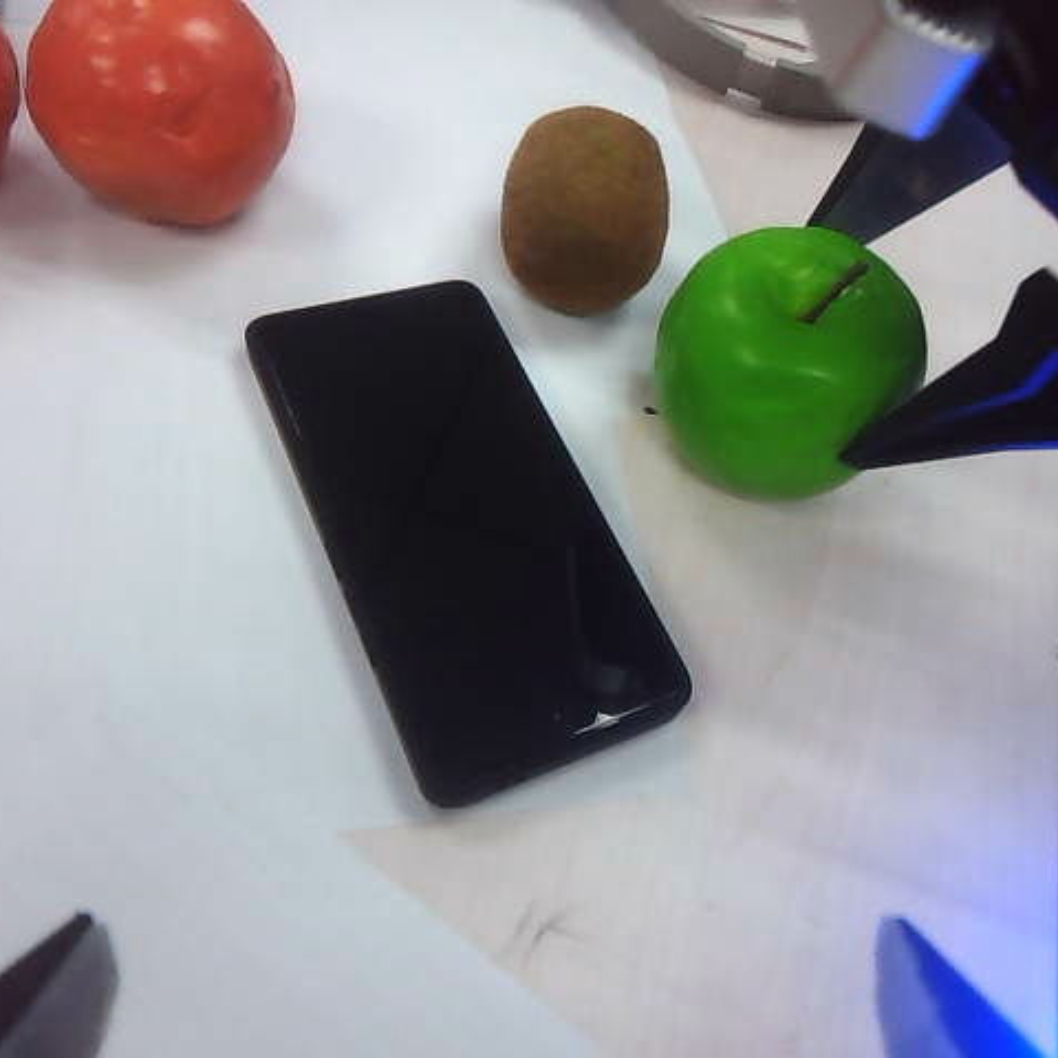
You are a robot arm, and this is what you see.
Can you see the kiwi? yes
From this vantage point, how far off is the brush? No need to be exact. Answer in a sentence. I can't tell, because I don't see any brush.
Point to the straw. I'd need a view that shows the straw, and this one doesn't.
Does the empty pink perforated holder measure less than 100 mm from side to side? I can't spot any empty pink perforated holder.
